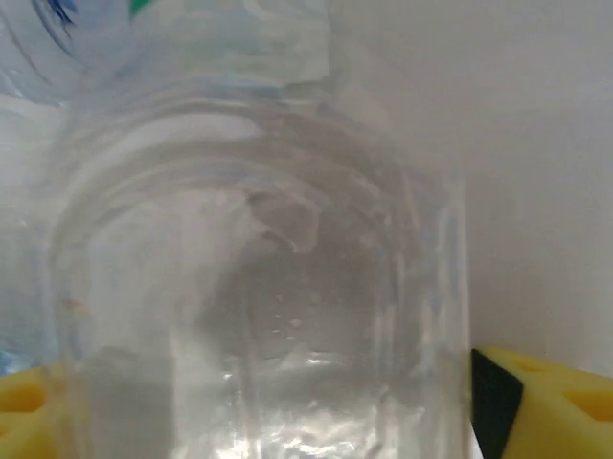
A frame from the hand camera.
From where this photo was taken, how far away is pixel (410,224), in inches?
3in
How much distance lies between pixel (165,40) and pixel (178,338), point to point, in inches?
3in
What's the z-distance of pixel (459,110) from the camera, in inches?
3in
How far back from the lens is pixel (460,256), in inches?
4in
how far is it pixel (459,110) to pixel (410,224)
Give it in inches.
1in
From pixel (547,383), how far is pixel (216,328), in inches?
3in
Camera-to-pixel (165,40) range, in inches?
3in
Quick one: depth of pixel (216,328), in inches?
3in
